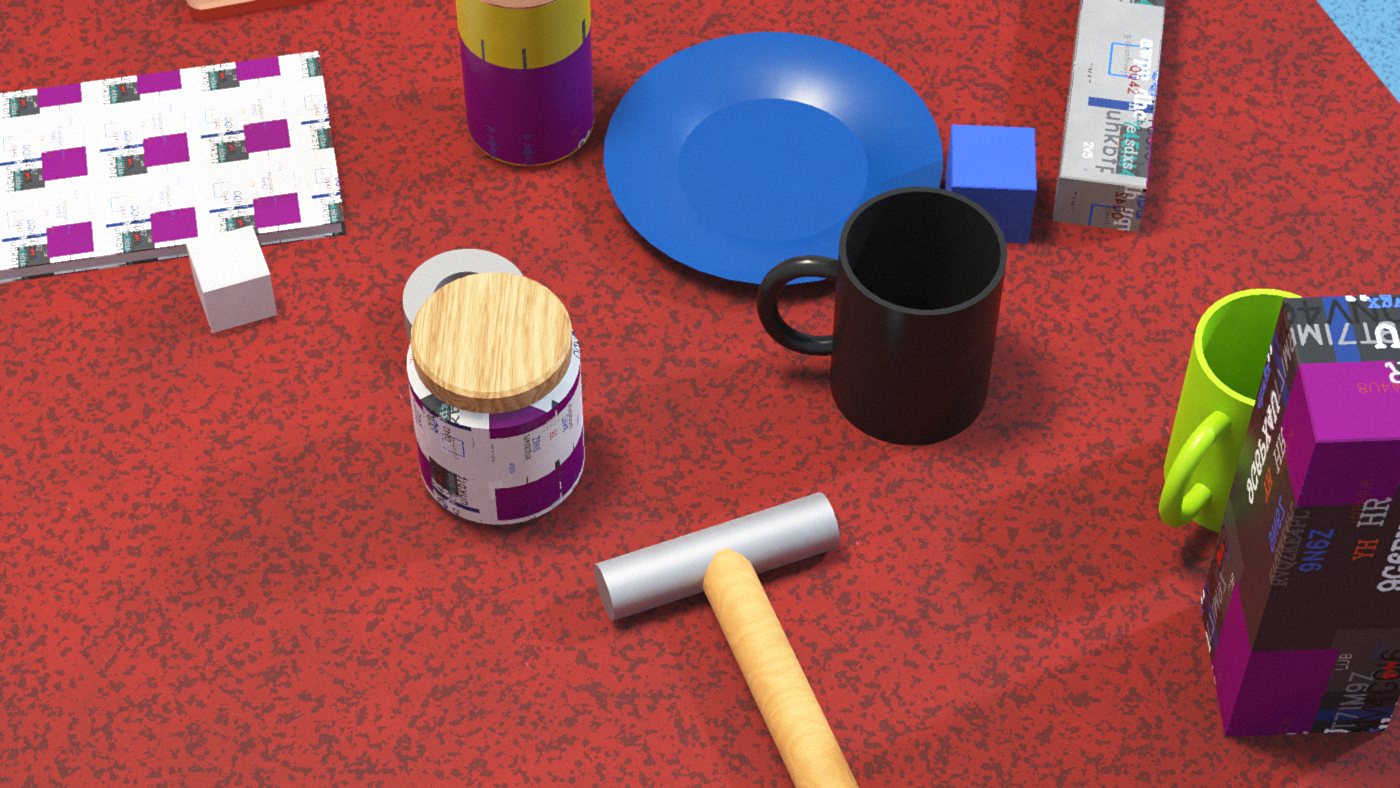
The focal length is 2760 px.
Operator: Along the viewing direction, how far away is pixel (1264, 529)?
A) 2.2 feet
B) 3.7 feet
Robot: B
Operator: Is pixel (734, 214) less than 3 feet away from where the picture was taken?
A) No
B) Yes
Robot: A
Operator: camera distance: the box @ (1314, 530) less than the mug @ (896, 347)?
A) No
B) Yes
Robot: B
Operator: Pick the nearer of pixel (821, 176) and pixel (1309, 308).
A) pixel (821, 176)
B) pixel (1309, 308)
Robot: B
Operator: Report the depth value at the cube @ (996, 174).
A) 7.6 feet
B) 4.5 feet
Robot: B
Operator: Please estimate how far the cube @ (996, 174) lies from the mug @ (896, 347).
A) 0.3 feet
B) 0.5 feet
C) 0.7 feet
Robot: B
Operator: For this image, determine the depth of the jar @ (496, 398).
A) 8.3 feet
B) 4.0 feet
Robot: B
